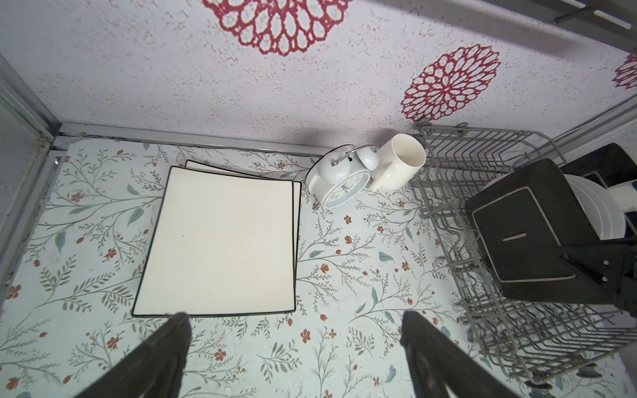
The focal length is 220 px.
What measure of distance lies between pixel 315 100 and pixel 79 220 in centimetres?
41.9

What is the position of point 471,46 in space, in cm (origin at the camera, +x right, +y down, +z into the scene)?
(27.0, -22.7, 35.7)

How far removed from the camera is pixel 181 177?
1.266 ft

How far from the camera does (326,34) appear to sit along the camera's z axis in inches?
12.46

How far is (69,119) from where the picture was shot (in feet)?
1.29

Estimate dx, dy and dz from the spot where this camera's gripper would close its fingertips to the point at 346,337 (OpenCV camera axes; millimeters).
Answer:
(68, 160, 260)

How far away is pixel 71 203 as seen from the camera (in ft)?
1.12

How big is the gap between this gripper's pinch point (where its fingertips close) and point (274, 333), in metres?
0.28

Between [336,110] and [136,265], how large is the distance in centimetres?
42.1

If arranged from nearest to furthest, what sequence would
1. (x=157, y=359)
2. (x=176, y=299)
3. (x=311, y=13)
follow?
(x=157, y=359), (x=311, y=13), (x=176, y=299)

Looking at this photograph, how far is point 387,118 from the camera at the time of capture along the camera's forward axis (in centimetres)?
48.1

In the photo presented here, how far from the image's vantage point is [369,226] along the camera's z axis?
1.463 ft

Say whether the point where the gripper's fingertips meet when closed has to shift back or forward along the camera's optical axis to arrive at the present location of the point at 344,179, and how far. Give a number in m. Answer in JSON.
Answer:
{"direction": "forward", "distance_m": 0.243}

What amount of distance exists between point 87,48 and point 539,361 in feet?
2.85

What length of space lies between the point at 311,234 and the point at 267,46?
29.0 cm

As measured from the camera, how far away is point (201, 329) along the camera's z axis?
0.31m

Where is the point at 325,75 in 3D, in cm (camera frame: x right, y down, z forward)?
(3.7, -19.2, 37.3)

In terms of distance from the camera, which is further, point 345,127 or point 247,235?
point 345,127

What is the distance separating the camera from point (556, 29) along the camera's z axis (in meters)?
0.34

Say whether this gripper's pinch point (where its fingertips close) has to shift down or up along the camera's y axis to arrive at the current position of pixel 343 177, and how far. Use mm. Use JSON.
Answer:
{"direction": "up", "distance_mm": 78}

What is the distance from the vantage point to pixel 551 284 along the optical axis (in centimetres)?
36.2

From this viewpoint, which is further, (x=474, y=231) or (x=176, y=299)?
(x=474, y=231)

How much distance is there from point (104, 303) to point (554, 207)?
0.67 meters

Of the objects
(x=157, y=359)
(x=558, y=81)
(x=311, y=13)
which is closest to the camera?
(x=157, y=359)

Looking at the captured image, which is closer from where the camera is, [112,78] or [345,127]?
[112,78]

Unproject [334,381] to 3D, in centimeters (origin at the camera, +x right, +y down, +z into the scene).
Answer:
(4.6, 25.4, 32.8)

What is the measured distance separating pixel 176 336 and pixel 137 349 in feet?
0.04
